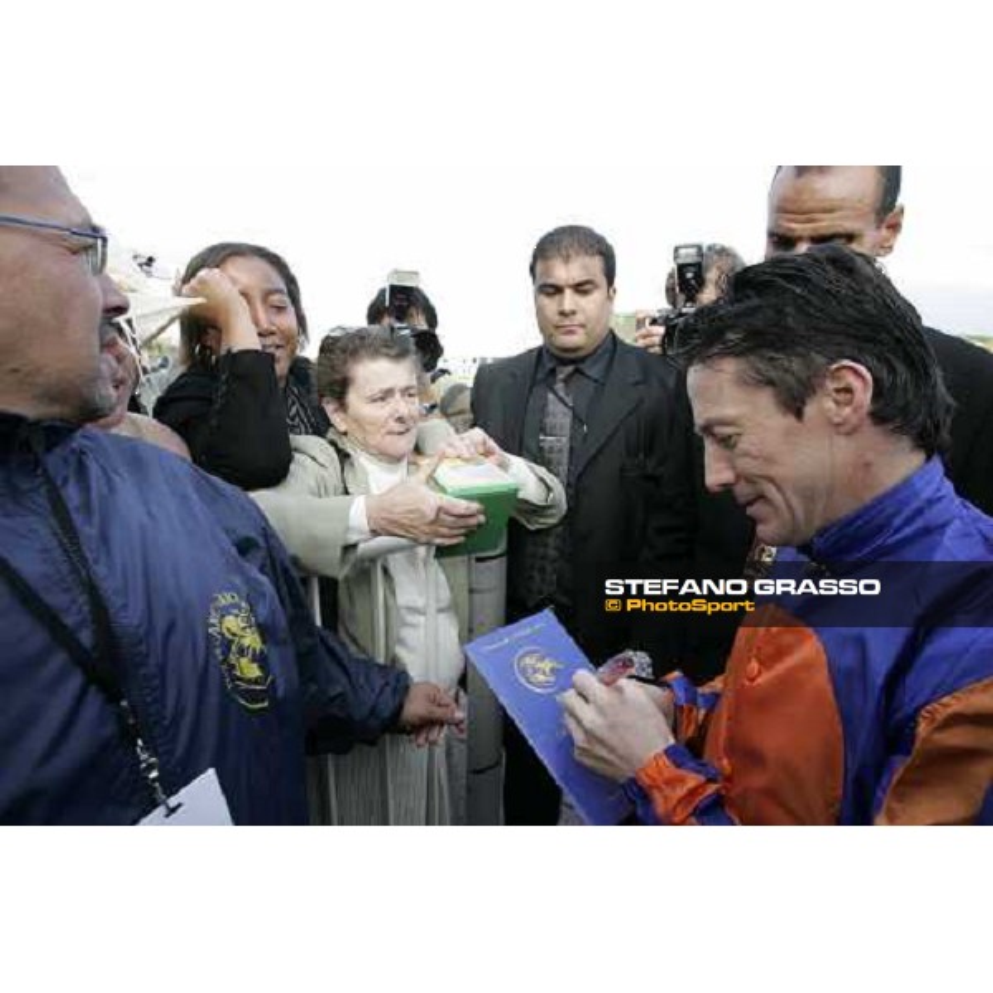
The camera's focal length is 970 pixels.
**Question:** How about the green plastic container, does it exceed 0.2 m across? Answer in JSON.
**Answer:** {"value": false}

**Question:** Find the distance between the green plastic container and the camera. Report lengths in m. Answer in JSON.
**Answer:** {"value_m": 1.4}

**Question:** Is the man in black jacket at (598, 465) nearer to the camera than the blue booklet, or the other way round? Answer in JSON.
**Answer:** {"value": "blue booklet"}

